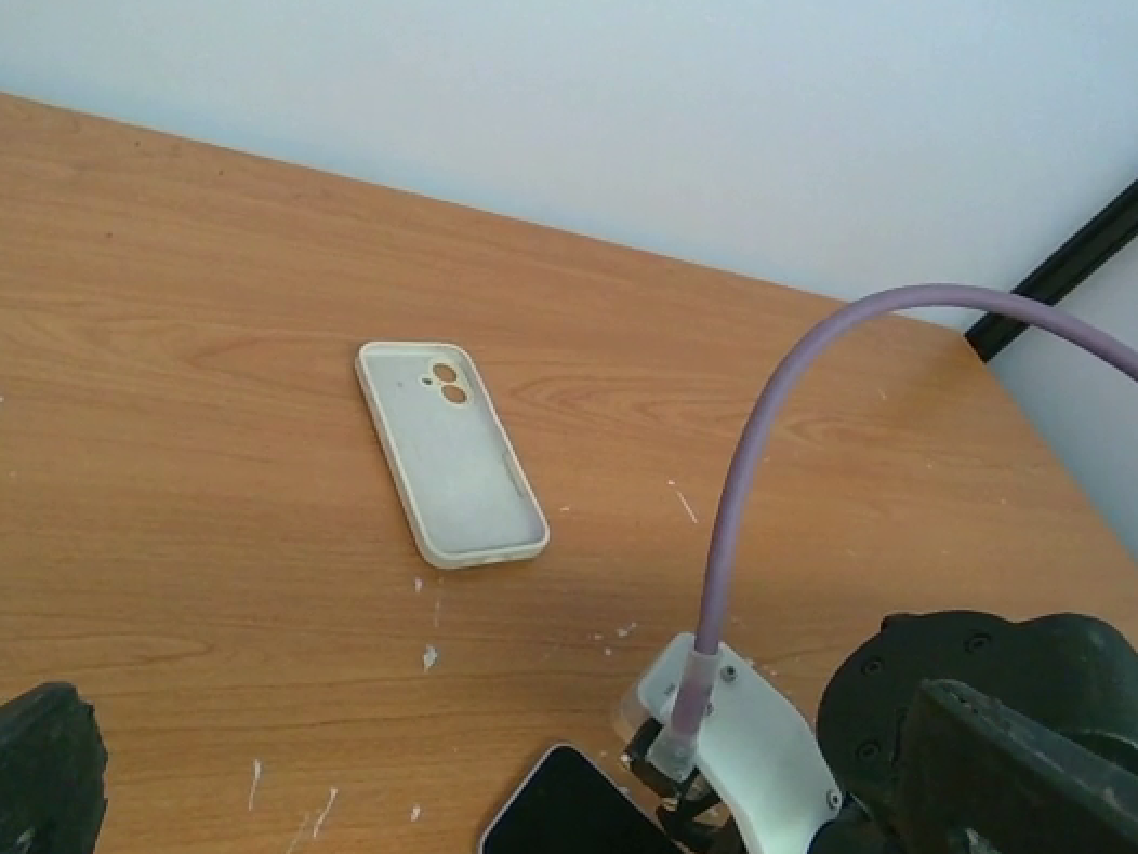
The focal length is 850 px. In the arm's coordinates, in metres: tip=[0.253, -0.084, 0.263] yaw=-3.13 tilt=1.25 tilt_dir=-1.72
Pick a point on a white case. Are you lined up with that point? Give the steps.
White case: at (448, 450)
Going straight down, the gripper lands: below the picture
Error right in the picture ≈ 0.082 m
Error up in the picture ≈ 0.287 m
Picture right, in the arm's axes = (cos(yaw), sin(yaw)) = (cos(-3.13), sin(-3.13)) = (-1.000, -0.012)
Picture up, in the arm's axes = (-sin(yaw), cos(yaw)) = (0.012, -1.000)
Move = error right · picture right + error up · picture up = 0.082 · (-1.000, -0.012) + 0.287 · (0.012, -1.000) = (-0.079, -0.288) m
Target = tip + move = (0.253, -0.084) + (-0.079, -0.288) = (0.174, -0.372) m
Length of the move = √((-0.079)² + (-0.288)²) = 0.299 m
Lined up (within 0.02 m)? 0.299 ≥ 0.02, so no
